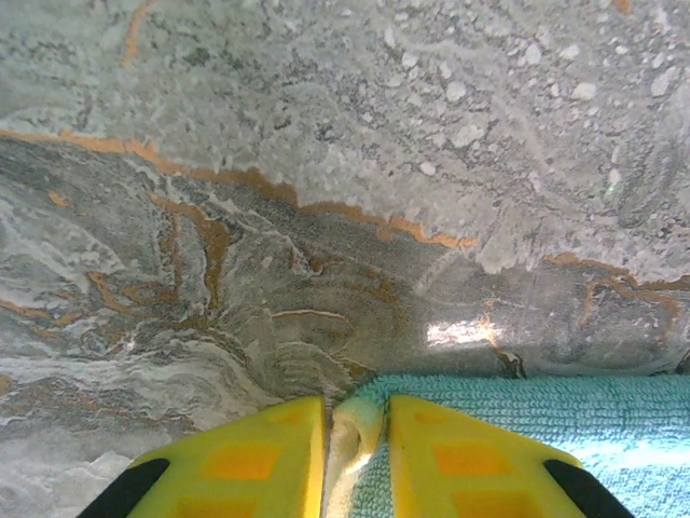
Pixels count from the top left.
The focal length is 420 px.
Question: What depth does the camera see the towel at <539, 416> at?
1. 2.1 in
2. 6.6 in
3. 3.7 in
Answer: 3. 3.7 in

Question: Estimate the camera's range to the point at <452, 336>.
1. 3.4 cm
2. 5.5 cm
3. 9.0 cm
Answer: 3. 9.0 cm

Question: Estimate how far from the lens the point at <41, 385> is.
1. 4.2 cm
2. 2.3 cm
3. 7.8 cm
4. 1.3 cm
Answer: 3. 7.8 cm

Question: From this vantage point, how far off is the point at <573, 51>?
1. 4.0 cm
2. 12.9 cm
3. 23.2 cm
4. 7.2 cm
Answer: 4. 7.2 cm

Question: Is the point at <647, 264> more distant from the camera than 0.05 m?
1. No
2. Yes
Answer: 2. Yes

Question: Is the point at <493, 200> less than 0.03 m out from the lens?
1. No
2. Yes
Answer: 1. No

